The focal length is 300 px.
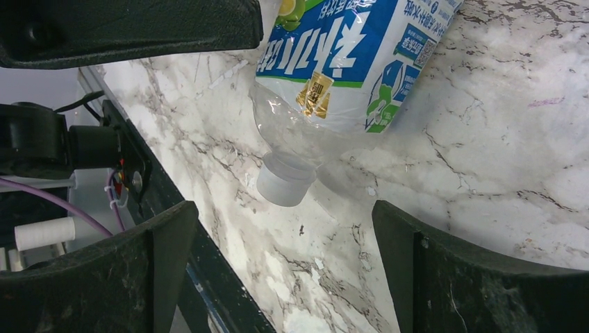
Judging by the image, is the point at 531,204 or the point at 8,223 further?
the point at 8,223

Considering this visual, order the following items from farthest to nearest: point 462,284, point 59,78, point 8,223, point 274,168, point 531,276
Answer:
point 8,223 → point 59,78 → point 274,168 → point 462,284 → point 531,276

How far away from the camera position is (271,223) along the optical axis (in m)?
0.241

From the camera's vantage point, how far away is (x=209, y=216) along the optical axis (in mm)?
305

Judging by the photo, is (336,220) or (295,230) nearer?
(336,220)

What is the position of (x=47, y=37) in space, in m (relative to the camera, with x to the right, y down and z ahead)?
(-0.082, -0.043, 0.098)

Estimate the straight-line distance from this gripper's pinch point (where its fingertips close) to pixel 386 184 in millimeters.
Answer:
63

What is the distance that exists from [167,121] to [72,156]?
0.155 metres

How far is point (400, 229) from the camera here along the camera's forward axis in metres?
0.111

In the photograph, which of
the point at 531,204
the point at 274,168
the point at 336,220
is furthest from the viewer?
the point at 336,220

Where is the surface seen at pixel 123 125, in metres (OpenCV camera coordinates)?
(-0.259, -0.064, 0.449)

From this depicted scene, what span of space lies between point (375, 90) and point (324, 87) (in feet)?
0.068

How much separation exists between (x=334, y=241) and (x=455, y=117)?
0.344ft

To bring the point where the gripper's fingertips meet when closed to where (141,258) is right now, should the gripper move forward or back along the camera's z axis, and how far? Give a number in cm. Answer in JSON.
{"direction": "back", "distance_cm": 5.4}

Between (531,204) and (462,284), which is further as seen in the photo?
(531,204)

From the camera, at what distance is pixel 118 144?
0.432 metres

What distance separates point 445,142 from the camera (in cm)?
14.8

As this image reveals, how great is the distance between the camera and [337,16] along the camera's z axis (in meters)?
0.111

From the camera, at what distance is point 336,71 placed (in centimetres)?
11.5

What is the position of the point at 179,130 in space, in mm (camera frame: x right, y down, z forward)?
(-131, -43, 336)

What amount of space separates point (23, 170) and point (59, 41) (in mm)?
349

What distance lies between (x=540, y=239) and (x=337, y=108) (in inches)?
4.01

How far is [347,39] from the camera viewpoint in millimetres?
110

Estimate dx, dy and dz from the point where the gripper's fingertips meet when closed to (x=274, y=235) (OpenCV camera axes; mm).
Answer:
(-11, 35, 90)

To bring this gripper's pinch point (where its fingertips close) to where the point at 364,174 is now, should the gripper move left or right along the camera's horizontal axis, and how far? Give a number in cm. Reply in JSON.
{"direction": "right", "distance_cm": 4.8}

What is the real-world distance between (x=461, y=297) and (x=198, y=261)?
30.6 cm

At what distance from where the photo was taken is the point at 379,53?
0.365 feet
